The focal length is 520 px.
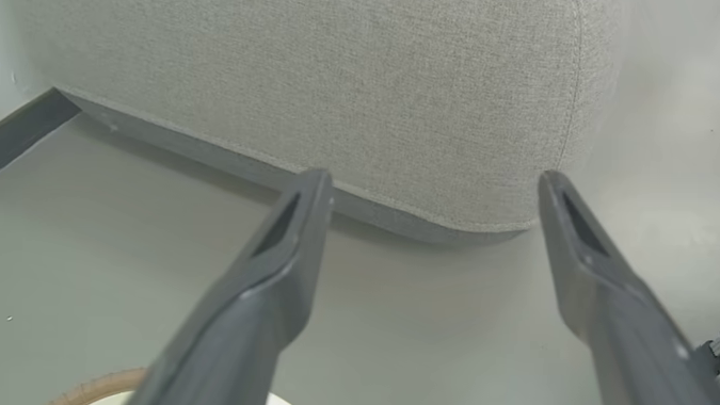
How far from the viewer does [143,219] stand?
57.7 cm

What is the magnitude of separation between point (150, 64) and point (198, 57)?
57mm

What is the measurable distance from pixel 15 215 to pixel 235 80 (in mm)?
315

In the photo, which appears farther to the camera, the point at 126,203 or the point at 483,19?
the point at 126,203

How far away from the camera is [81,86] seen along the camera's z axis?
52.4cm

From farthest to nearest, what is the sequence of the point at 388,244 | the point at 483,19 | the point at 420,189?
the point at 388,244 > the point at 420,189 > the point at 483,19

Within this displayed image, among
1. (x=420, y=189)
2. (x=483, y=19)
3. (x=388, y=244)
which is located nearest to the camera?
(x=483, y=19)

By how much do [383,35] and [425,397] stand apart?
31.2cm

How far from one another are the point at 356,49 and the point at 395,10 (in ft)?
0.14

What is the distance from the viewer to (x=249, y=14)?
1.262ft

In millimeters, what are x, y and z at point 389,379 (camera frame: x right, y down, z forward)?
(29, 160, 473)

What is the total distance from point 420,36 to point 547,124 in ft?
0.36

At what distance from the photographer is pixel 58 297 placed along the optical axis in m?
0.52

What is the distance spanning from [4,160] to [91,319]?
0.807 ft

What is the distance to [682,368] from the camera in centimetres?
6.4

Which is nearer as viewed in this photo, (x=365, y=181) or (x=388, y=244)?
(x=365, y=181)

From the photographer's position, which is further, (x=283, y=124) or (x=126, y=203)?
(x=126, y=203)

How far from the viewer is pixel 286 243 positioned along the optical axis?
3.69 inches

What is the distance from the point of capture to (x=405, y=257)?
55.5cm

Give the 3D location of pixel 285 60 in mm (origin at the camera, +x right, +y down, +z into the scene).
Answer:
(-55, -109, 396)

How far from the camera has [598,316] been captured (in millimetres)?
78

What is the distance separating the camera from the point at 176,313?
507mm

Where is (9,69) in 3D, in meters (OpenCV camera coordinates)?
(-0.375, -0.143, 0.584)
